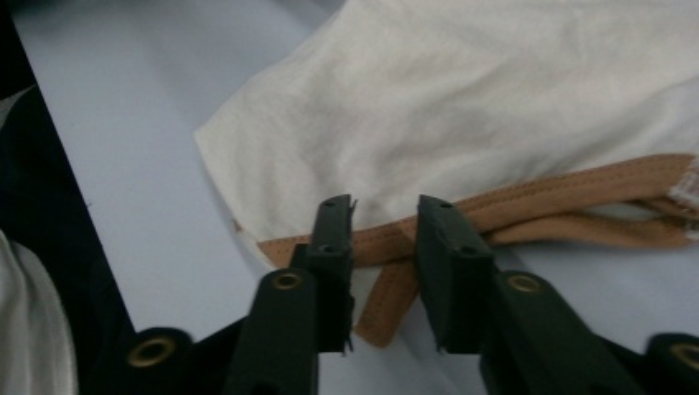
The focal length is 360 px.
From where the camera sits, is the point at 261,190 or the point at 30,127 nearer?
the point at 261,190

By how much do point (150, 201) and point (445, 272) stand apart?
14.7cm

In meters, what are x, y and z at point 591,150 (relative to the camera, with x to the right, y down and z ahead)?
(0.064, -0.012, 0.095)

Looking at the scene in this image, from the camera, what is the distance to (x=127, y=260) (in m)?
0.157

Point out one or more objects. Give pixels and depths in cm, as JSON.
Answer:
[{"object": "tan strap", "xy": [579, 193], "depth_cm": 9.0}, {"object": "cream cloth", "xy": [497, 99], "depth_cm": 10.4}]

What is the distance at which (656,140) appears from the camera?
0.301ft

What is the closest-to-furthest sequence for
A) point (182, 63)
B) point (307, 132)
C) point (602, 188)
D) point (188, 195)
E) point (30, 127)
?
point (602, 188), point (307, 132), point (188, 195), point (182, 63), point (30, 127)

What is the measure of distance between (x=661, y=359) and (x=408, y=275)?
54mm

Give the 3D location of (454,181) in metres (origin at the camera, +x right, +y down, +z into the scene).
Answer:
(0.030, -0.004, 0.101)

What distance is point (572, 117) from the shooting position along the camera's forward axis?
3.89 inches

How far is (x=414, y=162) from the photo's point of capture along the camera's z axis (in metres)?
0.107

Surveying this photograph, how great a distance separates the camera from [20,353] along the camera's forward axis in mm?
196

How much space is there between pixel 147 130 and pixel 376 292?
155 millimetres

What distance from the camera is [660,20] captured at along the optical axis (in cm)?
13.1

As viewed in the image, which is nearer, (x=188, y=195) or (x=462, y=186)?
(x=462, y=186)

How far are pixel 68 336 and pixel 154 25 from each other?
196 millimetres

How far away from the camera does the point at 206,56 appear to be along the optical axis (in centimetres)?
19.7

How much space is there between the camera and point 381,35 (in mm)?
132
